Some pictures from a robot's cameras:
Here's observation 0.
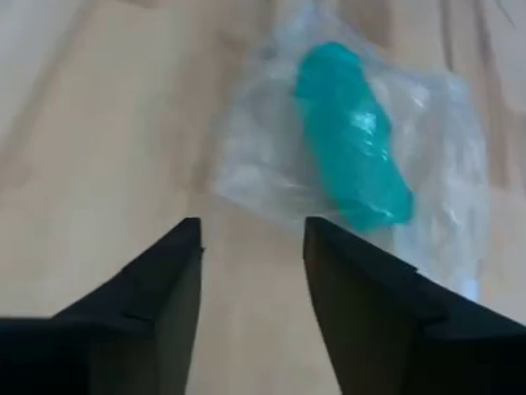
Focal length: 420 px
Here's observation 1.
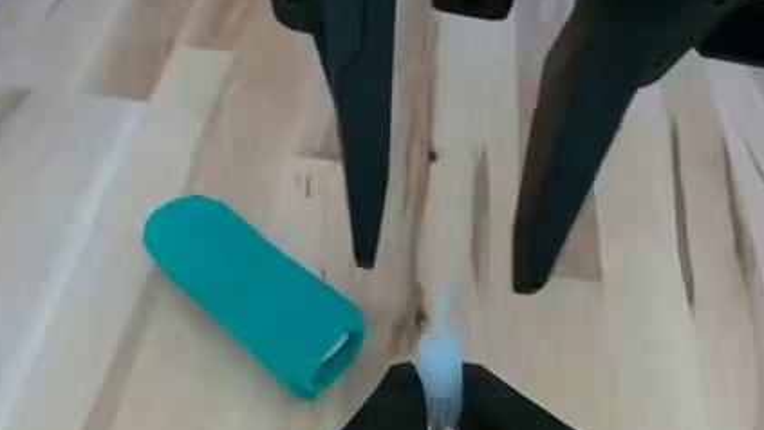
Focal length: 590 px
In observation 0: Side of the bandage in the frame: right.
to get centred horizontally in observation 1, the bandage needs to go right.
